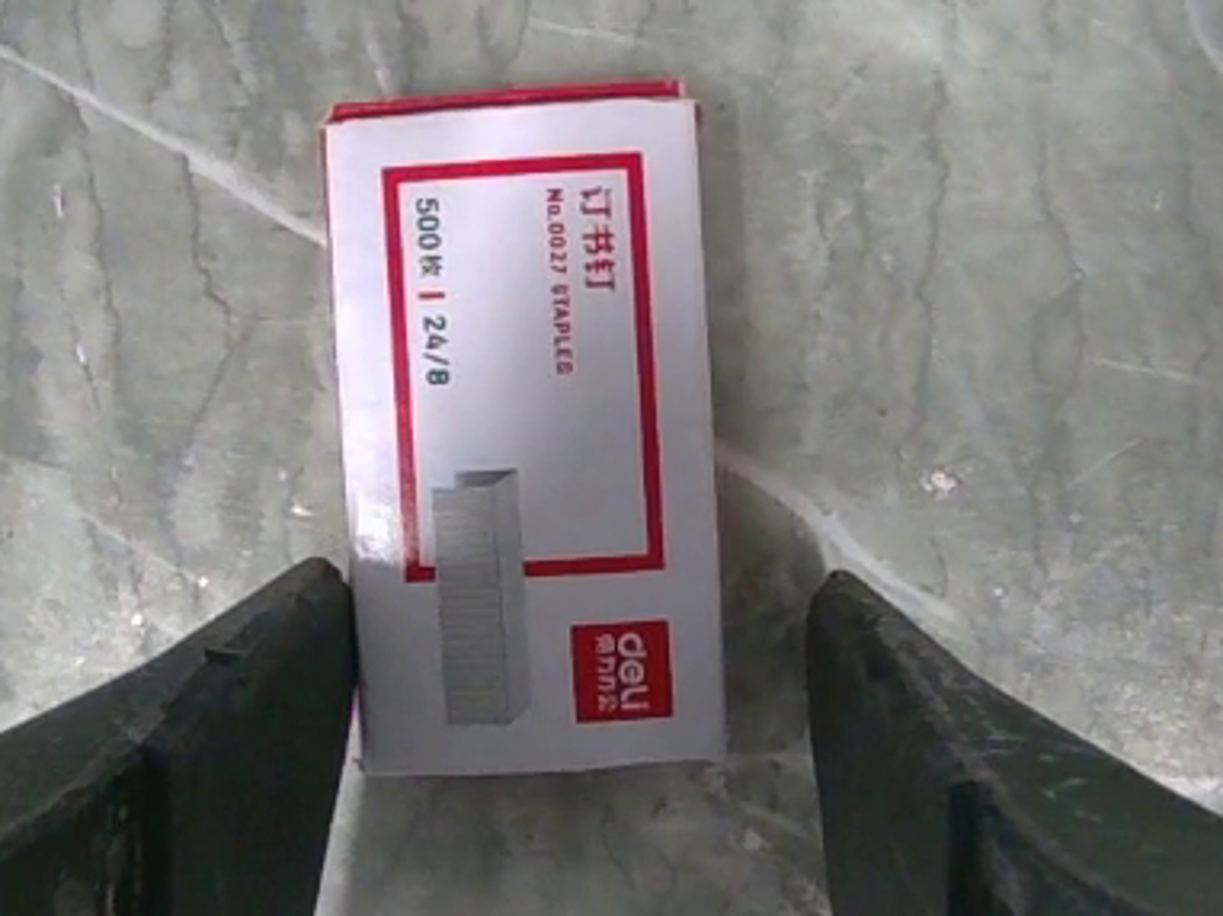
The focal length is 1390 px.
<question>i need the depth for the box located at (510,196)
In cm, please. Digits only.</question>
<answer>14.2</answer>
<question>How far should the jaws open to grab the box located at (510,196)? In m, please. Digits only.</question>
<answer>0.038</answer>
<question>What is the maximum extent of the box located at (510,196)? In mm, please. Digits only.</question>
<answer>70</answer>
